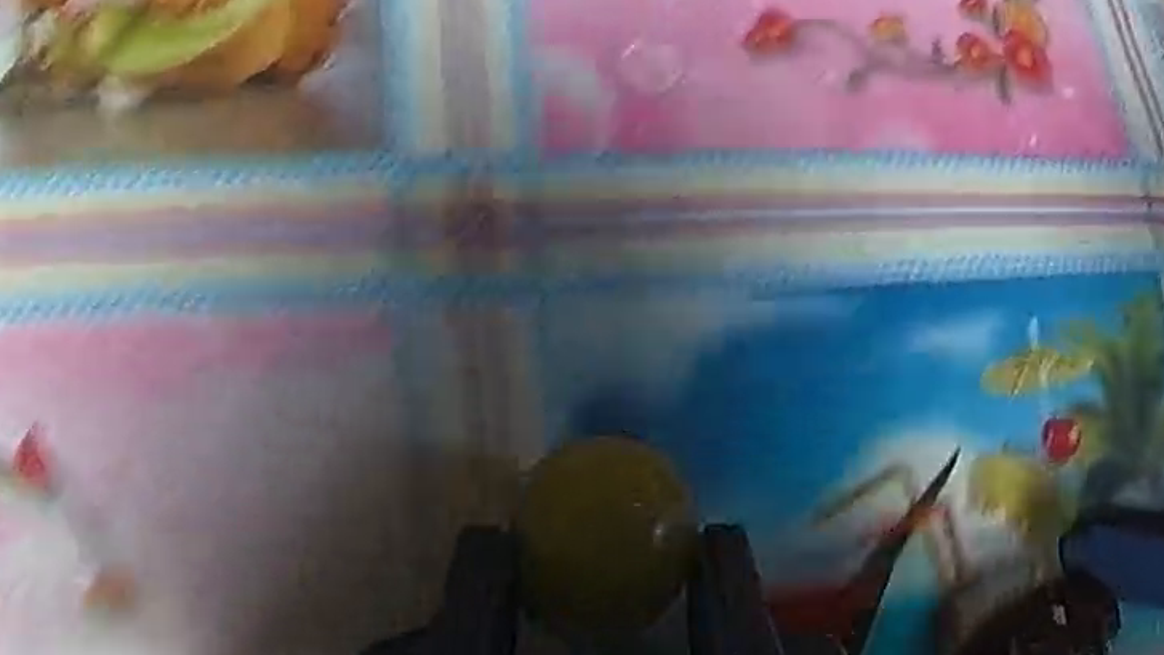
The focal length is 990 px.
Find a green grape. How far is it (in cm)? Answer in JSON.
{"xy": [607, 534], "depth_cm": 11.4}
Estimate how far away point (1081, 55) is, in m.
0.187
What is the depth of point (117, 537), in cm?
12.2
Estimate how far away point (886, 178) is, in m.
0.165
